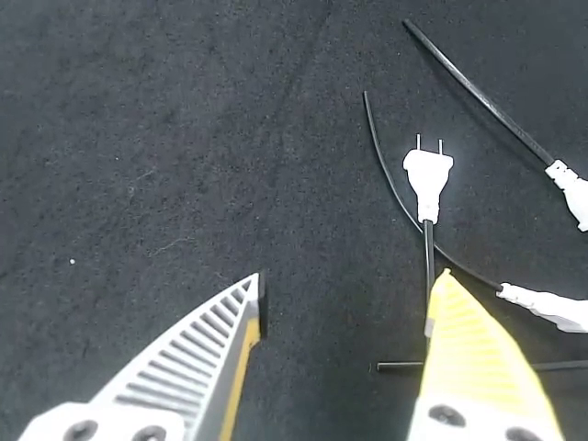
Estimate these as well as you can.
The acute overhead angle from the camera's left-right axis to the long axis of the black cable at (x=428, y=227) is 89°.
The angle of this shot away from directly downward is 22°.
